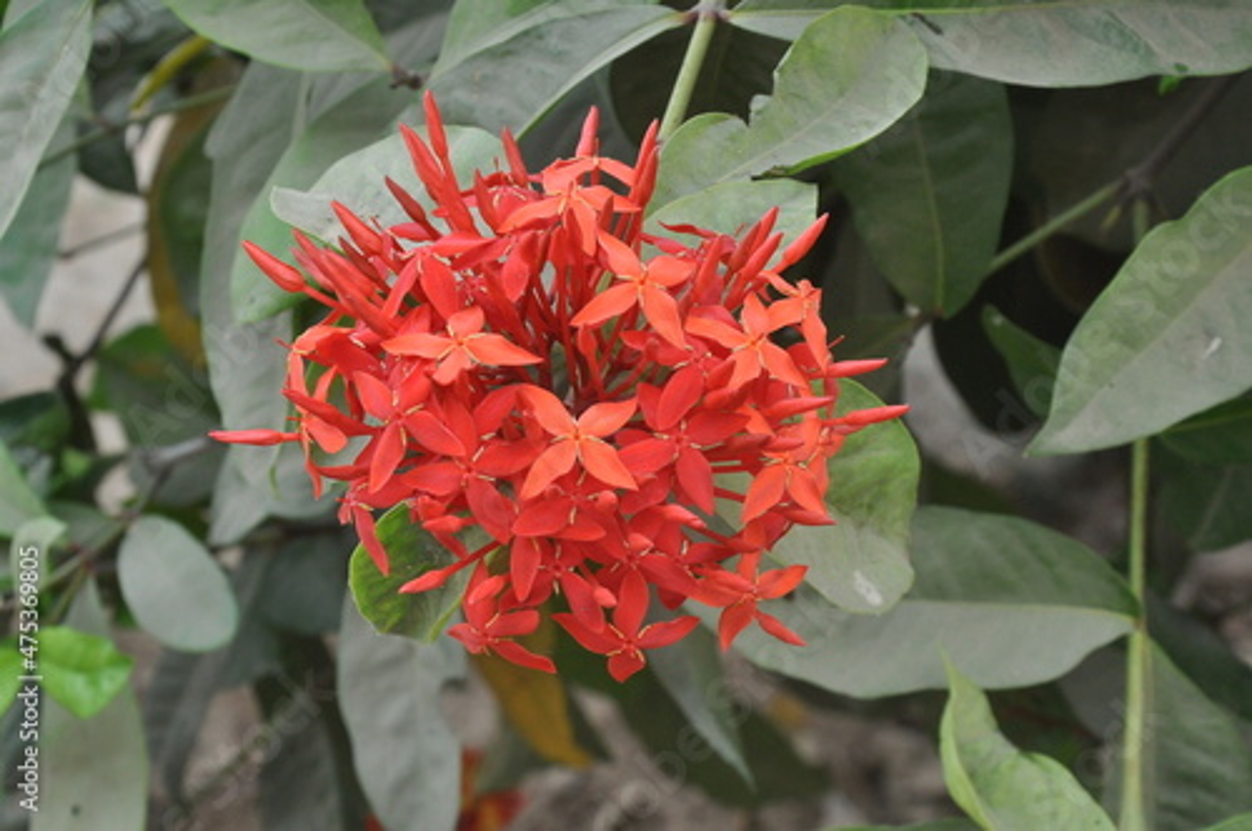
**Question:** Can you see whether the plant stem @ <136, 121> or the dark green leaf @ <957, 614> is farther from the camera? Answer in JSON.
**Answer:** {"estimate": "plant stem"}

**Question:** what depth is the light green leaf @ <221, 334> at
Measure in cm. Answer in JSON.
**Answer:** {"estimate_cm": 36.5}

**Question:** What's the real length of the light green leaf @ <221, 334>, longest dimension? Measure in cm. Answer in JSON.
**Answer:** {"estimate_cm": 7.8}

